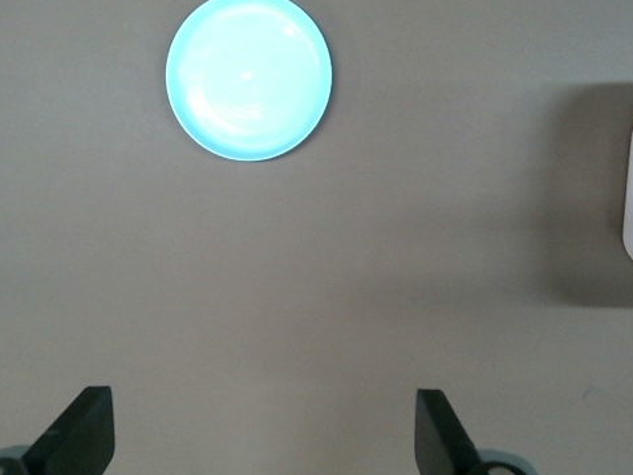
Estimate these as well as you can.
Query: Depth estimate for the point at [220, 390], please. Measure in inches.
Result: about 25 inches
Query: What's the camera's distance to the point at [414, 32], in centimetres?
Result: about 57 centimetres
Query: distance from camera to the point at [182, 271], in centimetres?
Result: about 62 centimetres
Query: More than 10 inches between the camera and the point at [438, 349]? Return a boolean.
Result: true
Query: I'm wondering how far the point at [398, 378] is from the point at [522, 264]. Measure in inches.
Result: about 8 inches
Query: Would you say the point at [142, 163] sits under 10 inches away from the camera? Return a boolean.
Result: false
